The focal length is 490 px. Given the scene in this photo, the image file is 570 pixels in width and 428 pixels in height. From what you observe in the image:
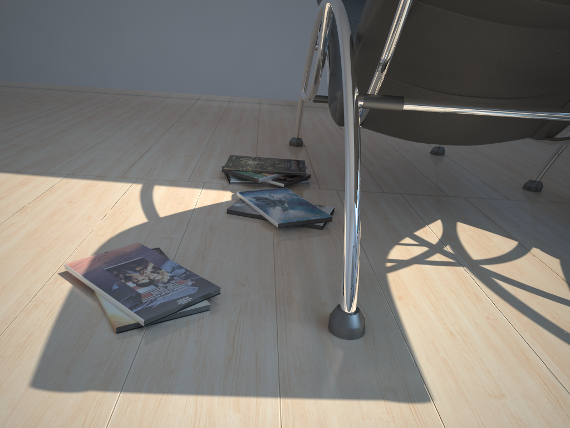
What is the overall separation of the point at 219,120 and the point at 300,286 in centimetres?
221

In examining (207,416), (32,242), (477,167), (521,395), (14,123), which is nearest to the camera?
(207,416)

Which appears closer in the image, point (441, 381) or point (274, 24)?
point (441, 381)

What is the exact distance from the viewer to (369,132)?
3133 millimetres

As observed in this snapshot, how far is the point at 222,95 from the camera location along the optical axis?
157 inches

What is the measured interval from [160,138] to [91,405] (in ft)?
6.35

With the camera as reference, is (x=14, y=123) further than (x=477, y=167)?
Yes

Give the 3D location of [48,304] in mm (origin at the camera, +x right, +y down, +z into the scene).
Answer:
(-475, 182, 993)

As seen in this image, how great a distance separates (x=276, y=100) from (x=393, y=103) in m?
3.06

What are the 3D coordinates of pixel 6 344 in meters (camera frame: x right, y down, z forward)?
(-0.49, 0.23, 0.86)

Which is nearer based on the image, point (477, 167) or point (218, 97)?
point (477, 167)

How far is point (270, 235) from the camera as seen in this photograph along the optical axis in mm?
1416

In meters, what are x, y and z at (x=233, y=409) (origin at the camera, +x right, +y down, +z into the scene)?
(-0.08, 0.30, 0.76)

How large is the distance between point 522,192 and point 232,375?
1660mm

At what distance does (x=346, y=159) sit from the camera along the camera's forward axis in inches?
39.7

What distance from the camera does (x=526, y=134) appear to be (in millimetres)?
1522

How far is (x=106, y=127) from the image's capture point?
2.68 m

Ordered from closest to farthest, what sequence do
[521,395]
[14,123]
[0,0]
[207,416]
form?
1. [207,416]
2. [521,395]
3. [14,123]
4. [0,0]

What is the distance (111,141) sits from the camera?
238cm

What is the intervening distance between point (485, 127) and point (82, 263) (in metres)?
1.15

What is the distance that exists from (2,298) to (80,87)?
131 inches

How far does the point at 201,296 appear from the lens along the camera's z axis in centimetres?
102

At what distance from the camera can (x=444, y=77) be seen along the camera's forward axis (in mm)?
1232
